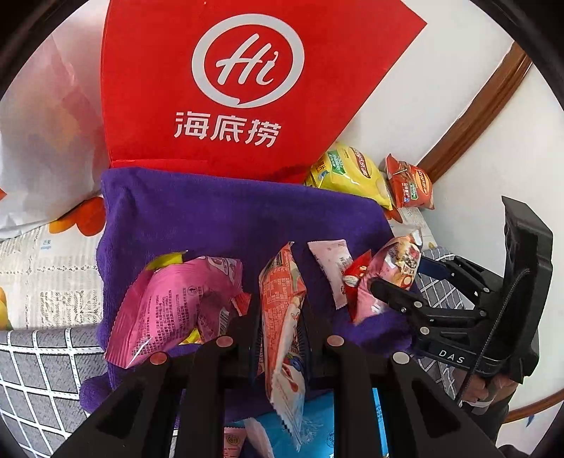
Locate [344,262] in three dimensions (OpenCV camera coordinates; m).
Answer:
(0.074, 0.020, 0.234)

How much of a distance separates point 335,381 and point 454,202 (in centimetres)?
64.7

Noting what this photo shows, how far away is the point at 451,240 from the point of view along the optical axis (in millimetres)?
479

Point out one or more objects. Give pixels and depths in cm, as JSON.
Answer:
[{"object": "slim orange packet", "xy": [282, 317], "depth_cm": 9.7}]

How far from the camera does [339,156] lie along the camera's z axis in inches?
11.80

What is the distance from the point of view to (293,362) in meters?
0.083

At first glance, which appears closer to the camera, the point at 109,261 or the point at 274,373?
the point at 274,373

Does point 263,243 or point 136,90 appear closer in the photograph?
point 136,90

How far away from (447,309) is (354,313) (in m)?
0.105

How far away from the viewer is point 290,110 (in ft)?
0.541

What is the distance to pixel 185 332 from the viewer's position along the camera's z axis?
0.111m

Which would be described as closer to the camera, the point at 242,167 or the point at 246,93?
the point at 246,93

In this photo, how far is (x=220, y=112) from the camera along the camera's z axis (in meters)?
0.152

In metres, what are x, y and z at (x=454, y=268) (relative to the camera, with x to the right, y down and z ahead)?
(0.177, 0.024, 0.163)

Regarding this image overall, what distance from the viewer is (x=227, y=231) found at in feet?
0.699

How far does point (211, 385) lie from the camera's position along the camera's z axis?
5.3cm

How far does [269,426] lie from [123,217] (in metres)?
0.195

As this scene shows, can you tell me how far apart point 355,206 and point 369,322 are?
156 mm
